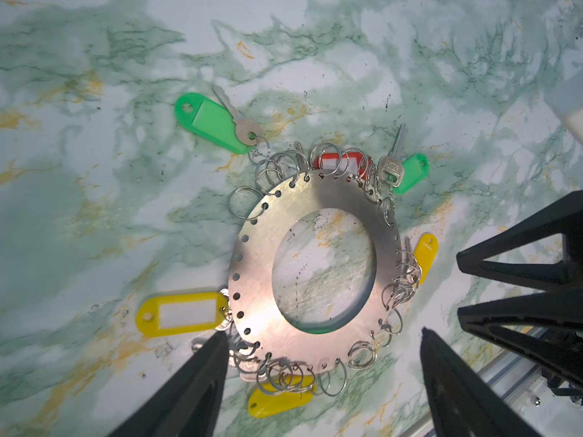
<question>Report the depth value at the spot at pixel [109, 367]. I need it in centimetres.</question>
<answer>15.4 cm</answer>
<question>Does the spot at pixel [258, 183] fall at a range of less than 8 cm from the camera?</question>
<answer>No</answer>
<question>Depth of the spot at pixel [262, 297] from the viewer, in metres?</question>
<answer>0.168 m</answer>
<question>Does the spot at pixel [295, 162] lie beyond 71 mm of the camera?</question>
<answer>Yes</answer>
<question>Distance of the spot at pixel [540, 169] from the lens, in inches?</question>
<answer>10.5 in</answer>
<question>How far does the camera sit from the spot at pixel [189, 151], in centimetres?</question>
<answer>15.5 cm</answer>
